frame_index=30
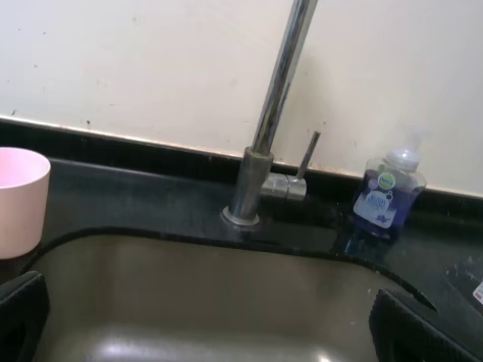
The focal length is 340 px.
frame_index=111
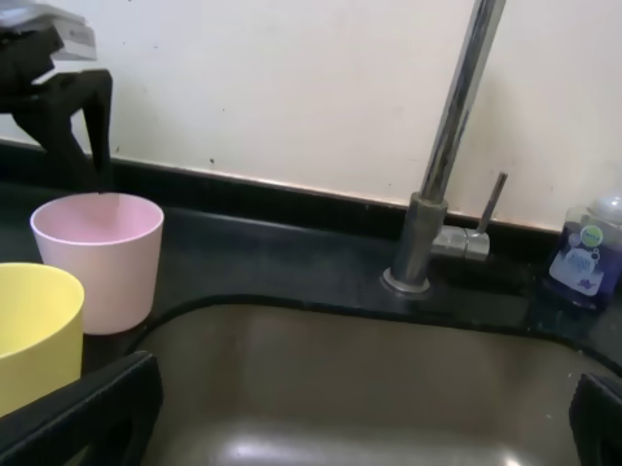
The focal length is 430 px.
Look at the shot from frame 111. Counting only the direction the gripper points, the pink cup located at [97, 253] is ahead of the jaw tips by 5.8 inches.
